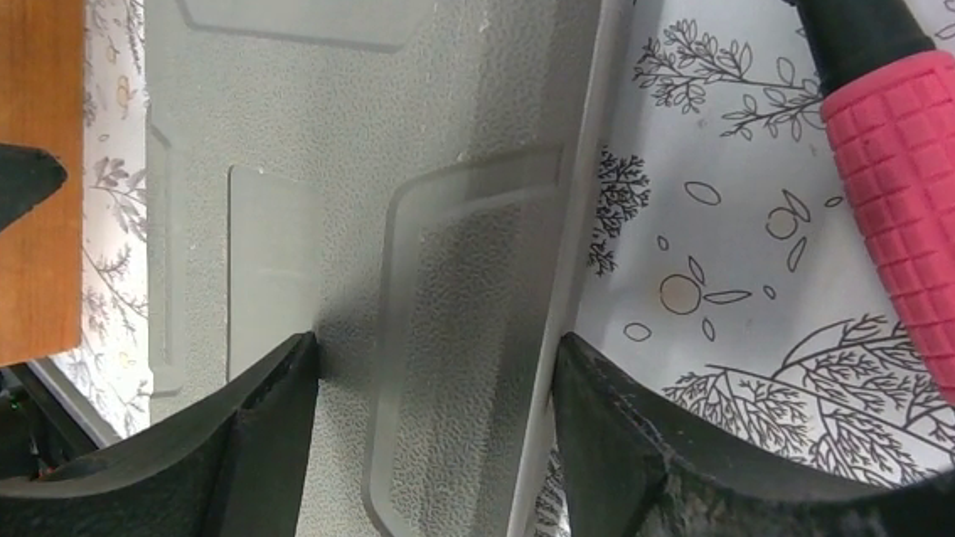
Should a stitched panorama frame go on the right or left edge to reveal more space on the side of the gripper opposite the pink handle?
left
Poking the pink handle so it moves toward the image's vertical centre line: right or left side?
right
